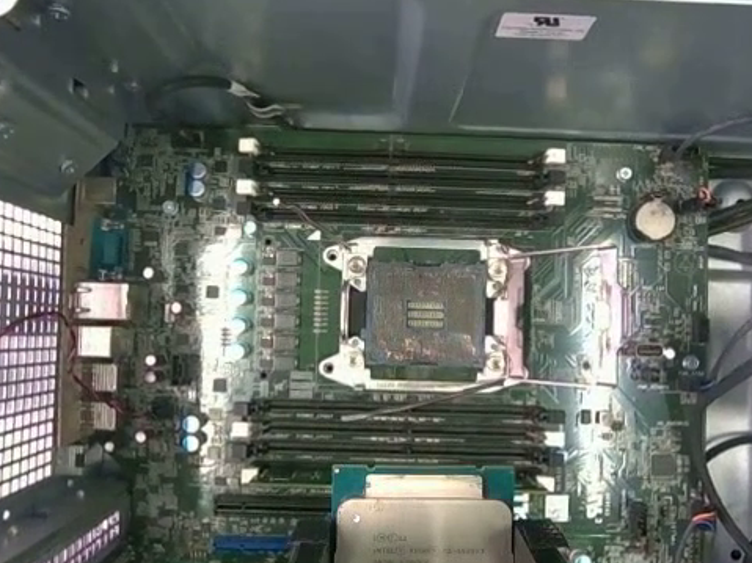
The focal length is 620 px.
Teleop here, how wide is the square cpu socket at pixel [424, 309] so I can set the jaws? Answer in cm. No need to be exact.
Approximately 6 centimeters.
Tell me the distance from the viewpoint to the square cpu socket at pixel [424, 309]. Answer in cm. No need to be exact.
It's roughly 31 centimeters from the lens.
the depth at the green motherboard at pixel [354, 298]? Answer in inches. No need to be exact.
Looks like 12 inches.
